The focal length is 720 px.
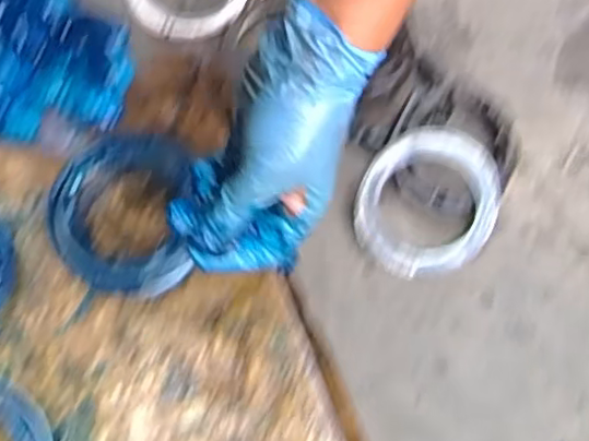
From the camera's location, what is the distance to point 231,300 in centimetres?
63.5

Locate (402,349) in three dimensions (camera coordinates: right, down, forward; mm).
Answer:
(94, 113, 631)

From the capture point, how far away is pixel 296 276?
0.630 metres

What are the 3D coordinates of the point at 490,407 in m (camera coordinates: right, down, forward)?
(0.168, 0.161, 0.622)

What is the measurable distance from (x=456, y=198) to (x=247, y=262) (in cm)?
27.7

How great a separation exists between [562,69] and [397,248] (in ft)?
0.844

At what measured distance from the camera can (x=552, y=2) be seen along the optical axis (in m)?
0.735

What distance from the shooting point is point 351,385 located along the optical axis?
0.612 meters

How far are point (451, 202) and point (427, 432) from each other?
0.655ft

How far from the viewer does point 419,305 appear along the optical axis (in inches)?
25.35

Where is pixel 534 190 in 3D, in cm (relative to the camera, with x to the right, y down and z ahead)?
(22.7, -2.9, 68.1)

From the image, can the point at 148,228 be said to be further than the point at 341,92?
Yes

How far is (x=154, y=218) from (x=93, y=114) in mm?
363

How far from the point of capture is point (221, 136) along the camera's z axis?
663 millimetres

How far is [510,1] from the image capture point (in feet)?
2.406

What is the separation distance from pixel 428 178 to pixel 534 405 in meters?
0.217

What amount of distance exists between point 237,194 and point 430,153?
28.7cm

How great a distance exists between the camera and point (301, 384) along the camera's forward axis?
2.017ft

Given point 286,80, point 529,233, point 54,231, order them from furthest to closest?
point 529,233 → point 54,231 → point 286,80

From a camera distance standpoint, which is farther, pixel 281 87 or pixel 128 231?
pixel 128 231

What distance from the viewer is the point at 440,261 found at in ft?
2.115

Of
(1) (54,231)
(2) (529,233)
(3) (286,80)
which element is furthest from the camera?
(2) (529,233)

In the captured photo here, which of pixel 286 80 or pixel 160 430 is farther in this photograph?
pixel 160 430
